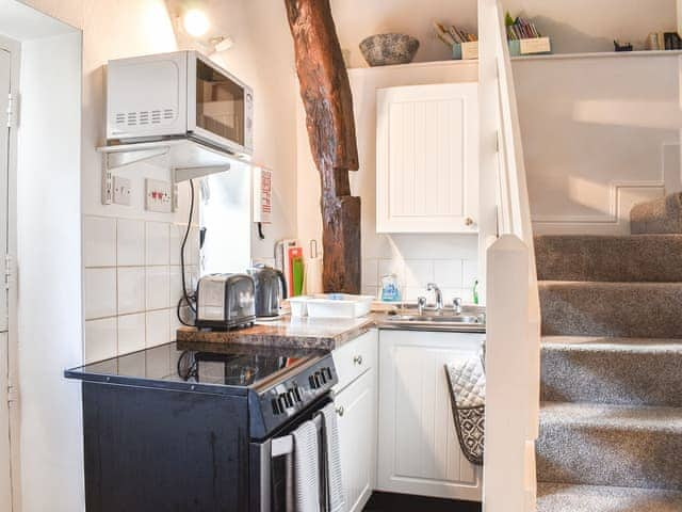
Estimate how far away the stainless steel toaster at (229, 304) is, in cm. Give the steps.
Edges: (195, 301), (255, 301)
True size ≈ 22.4 cm
Size in pixels = 255 - 195 = 60 px
Focal length ≈ 570 px
Distance = focal length * true size / size in pixels = 570 * 22.4 / 60 = 212.8 cm
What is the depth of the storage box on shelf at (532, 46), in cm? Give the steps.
Edges: (508, 48), (550, 44)
True size ≈ 24.7 cm
Size in pixels = sqrt((550 - 508)^2 + (48 - 44)^2) = 42 px
Distance = focal length * true size / size in pixels = 570 * 24.7 / 42 = 335.2 cm
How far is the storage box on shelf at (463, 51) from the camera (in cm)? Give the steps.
Edges: (452, 50), (478, 50)
True size ≈ 15.2 cm
Size in pixels = 478 - 452 = 26 px
Distance = focal length * true size / size in pixels = 570 * 15.2 / 26 = 333.2 cm
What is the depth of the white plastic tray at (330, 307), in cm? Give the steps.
Edges: (289, 305), (371, 305)
True size ≈ 38.3 cm
Size in pixels = 371 - 289 = 82 px
Distance = focal length * true size / size in pixels = 570 * 38.3 / 82 = 266.2 cm
